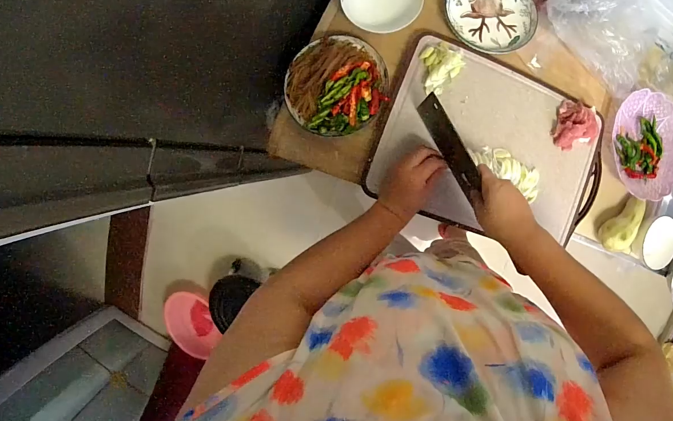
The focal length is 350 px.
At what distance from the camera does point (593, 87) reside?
523 millimetres

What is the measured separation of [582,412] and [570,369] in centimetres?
4.7

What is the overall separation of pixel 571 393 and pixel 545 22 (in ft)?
2.017

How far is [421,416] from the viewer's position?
0.210m

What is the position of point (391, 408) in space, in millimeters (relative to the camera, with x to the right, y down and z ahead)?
(30, 139, 217)

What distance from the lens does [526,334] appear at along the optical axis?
263mm

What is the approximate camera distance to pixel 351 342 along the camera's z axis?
269mm

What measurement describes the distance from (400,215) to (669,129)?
0.659 metres

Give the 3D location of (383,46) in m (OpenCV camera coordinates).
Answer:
(0.073, -0.290, 0.571)

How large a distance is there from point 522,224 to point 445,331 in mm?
199

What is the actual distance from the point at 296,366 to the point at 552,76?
0.634m

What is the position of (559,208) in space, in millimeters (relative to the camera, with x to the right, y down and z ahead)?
(404, 2, 549)

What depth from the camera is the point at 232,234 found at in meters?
1.558

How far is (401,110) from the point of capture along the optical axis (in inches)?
21.88

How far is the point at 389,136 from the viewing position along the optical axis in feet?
1.845

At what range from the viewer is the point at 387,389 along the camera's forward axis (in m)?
0.230

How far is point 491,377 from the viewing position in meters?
0.236
